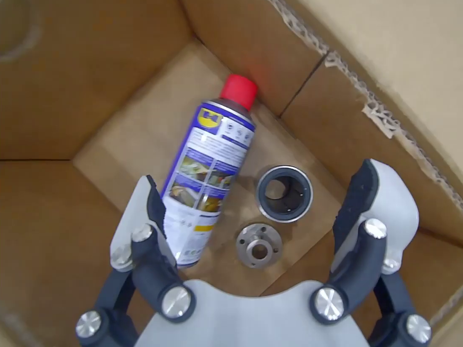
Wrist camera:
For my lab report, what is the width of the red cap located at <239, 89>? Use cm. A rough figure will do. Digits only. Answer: 3
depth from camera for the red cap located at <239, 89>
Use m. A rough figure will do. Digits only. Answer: 0.20
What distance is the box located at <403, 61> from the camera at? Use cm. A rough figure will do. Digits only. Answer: 9
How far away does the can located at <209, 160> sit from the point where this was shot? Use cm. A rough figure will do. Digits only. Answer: 18
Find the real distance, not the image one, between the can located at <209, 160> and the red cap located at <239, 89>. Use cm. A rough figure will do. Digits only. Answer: 8
